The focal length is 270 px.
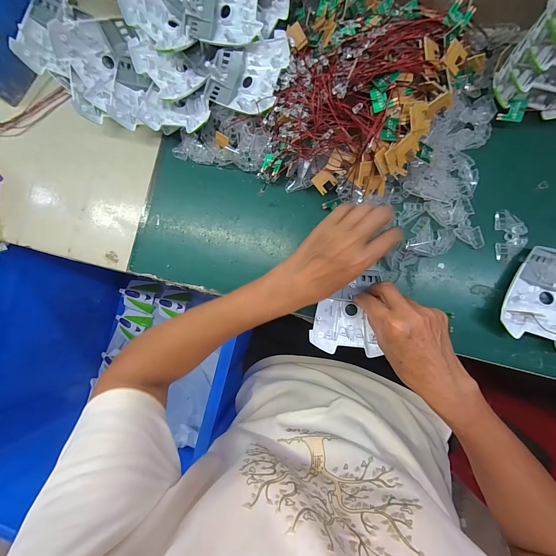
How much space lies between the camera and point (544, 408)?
742mm

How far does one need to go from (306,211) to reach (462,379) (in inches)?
10.40

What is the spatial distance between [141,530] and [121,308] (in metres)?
0.73

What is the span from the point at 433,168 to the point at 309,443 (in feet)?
1.20

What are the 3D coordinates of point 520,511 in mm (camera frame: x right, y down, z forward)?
(235, 226, 261)

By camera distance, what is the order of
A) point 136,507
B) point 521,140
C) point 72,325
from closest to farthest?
point 136,507 < point 521,140 < point 72,325

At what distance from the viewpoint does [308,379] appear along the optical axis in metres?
0.43

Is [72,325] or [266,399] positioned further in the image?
[72,325]

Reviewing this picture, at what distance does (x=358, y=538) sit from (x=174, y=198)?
0.44 meters

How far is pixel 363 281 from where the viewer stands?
35.3 cm

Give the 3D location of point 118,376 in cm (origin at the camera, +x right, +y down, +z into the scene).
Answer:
(-17.6, 10.9, 29.8)

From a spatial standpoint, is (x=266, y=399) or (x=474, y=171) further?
(x=266, y=399)

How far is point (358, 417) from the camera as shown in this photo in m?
0.36

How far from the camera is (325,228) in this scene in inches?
11.09

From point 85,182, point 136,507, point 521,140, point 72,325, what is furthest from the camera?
point 72,325

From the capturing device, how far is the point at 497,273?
13.17 inches

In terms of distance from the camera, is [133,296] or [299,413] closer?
[299,413]

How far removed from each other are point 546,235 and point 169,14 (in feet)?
1.88

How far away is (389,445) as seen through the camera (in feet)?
1.12

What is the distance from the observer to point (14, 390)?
61.7 centimetres

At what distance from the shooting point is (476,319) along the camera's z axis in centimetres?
33.7

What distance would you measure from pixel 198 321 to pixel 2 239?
16.24 inches

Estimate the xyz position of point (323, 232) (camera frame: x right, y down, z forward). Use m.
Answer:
(0.048, -0.048, 0.281)
